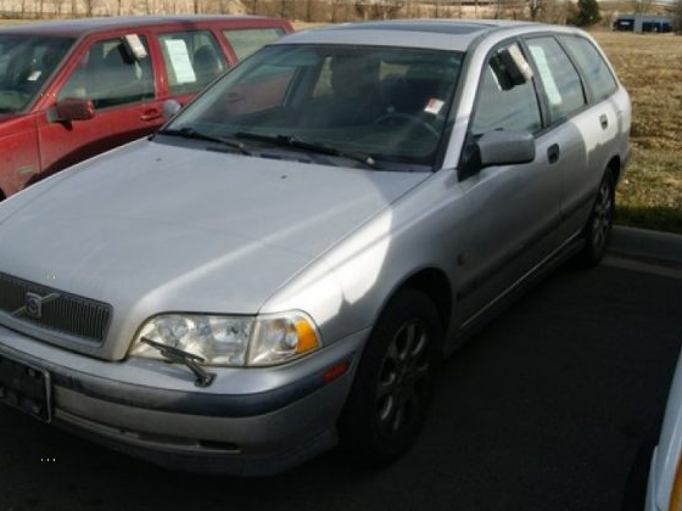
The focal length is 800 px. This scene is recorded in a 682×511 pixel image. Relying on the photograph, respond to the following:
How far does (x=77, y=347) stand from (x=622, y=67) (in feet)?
73.4

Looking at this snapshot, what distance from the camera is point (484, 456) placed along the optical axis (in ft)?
10.6

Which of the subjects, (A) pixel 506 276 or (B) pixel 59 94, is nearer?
(A) pixel 506 276

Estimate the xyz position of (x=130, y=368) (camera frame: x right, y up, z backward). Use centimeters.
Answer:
(-66, -36, -253)

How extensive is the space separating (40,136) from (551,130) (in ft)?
9.92

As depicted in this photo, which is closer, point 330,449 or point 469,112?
point 330,449

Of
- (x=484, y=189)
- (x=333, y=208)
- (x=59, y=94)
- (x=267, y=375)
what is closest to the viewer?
(x=267, y=375)

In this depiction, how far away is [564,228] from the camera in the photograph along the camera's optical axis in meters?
4.56

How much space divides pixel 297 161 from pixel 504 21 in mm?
1944

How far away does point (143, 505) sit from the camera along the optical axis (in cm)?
282

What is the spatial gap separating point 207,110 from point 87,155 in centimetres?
147

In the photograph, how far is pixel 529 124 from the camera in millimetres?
4126

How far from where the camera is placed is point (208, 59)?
6071mm

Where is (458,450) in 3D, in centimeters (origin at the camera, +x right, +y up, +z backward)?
(46, -77, -325)

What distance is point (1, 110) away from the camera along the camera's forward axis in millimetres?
4852

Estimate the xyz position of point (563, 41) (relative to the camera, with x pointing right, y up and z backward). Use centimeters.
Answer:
(136, 131, -497)

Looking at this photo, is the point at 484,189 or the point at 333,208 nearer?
the point at 333,208

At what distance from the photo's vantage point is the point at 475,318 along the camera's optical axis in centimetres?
366

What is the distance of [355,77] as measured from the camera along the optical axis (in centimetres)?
387

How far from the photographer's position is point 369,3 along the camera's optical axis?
6679 centimetres

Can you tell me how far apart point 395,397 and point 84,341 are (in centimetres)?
116

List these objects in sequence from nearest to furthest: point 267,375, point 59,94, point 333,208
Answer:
point 267,375 < point 333,208 < point 59,94

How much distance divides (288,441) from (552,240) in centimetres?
236
